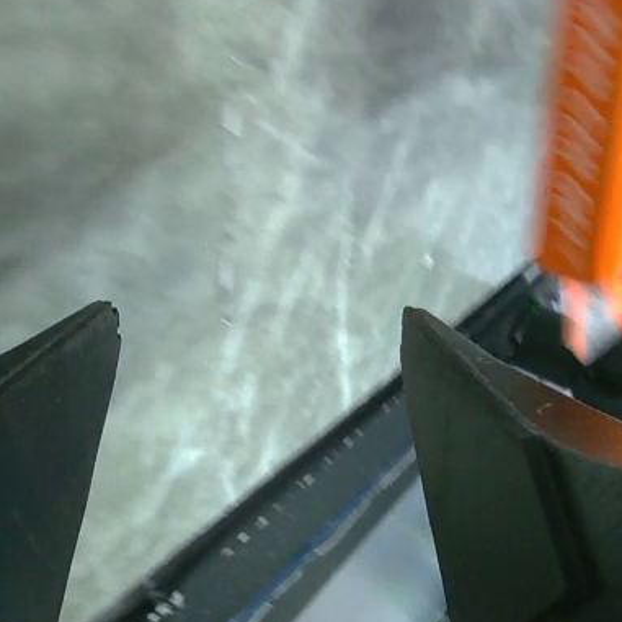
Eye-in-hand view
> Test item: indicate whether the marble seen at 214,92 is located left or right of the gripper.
Left
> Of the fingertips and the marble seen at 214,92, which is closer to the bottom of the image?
The fingertips
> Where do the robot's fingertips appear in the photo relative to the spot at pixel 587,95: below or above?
Below
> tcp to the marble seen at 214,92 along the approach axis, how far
8.4cm
